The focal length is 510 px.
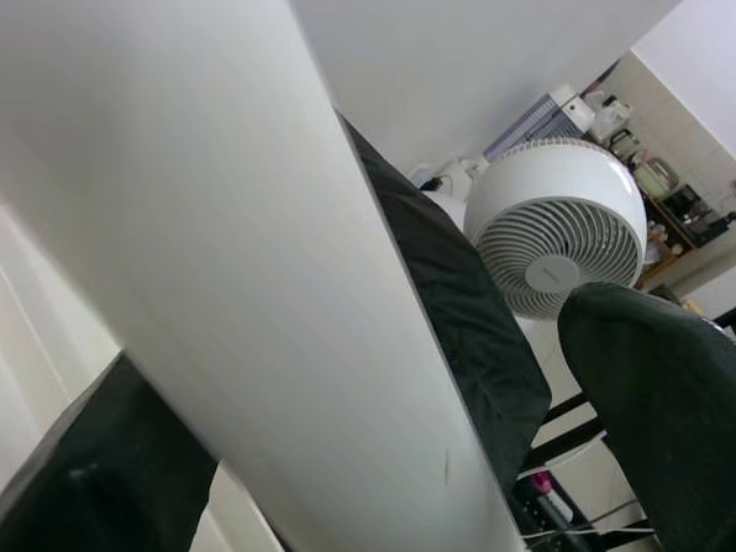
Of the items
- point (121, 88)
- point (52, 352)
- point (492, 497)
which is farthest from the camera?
point (52, 352)

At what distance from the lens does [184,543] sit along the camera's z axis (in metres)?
0.070

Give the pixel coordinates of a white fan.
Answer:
(555, 237)

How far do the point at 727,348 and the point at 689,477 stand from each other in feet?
0.057

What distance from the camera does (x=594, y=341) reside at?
86mm

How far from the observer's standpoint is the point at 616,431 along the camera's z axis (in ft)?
0.265

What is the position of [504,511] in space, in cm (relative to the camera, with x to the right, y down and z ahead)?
(2.3, 4.0, 8.4)

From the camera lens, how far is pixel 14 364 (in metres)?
0.226

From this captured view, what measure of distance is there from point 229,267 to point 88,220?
0.75 inches

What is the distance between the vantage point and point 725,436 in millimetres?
60

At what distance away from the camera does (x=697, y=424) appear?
0.210 ft

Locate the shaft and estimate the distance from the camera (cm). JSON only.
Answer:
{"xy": [216, 245], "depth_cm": 6.0}

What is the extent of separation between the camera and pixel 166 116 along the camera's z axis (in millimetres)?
56

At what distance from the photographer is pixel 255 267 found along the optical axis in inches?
2.39

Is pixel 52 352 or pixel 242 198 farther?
pixel 52 352

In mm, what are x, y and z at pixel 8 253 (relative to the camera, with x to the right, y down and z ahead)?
(-174, -11, 240)

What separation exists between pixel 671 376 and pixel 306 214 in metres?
0.054

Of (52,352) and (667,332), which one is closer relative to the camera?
(667,332)

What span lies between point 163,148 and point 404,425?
0.045 metres
